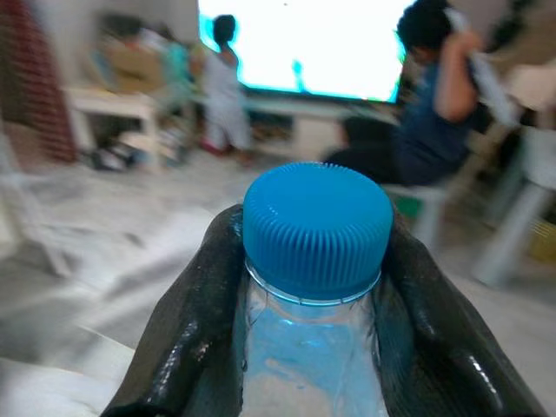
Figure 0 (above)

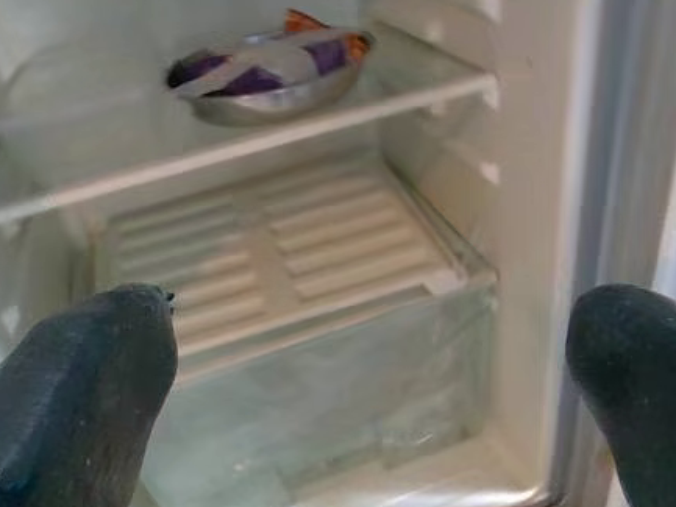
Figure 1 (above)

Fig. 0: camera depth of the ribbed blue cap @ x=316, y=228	64 mm
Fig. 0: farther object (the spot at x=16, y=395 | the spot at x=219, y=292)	the spot at x=16, y=395
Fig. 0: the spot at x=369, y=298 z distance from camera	75 mm
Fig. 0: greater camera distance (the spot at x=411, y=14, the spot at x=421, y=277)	the spot at x=411, y=14
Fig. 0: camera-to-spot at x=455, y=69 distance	1046 mm
